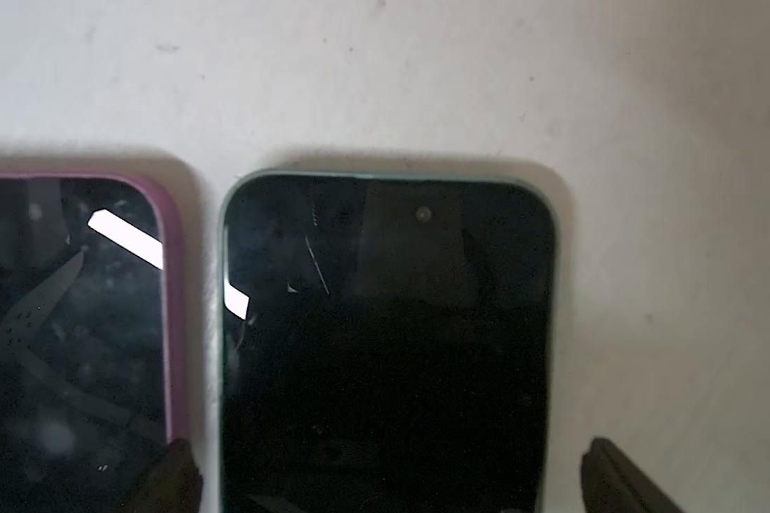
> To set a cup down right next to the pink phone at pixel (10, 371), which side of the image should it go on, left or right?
left
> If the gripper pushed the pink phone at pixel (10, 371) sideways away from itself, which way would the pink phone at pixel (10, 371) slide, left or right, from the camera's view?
left
